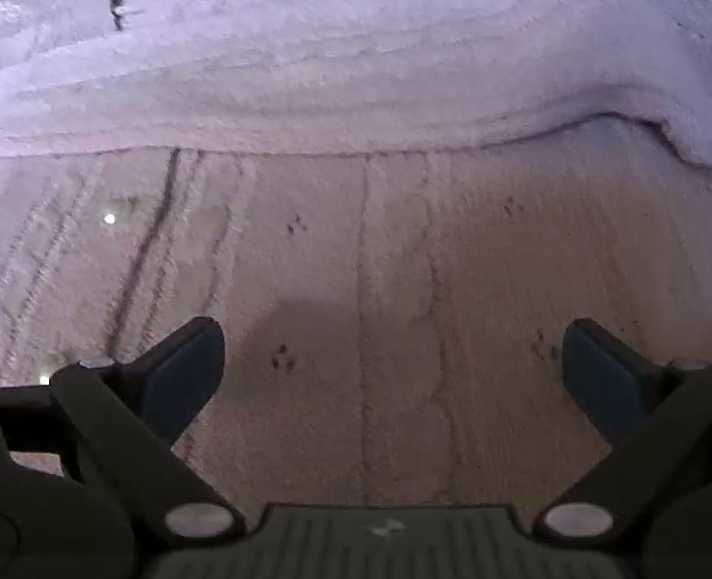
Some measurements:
Point (150,98) is at a depth of 27.5 cm.
Point (312,224) lies at roughly 20.8 cm from the camera.
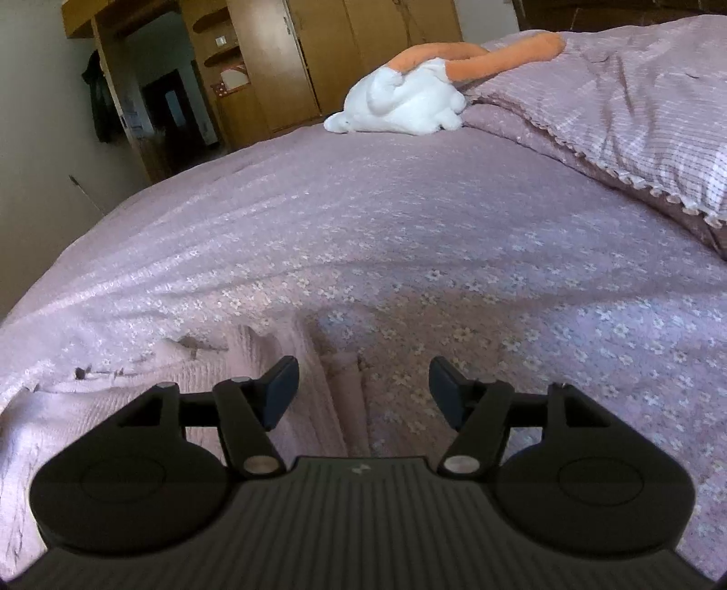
Point (324,233) is at a depth of 39.0 cm.
Point (237,42) lies at roughly 207.1 cm from the camera.
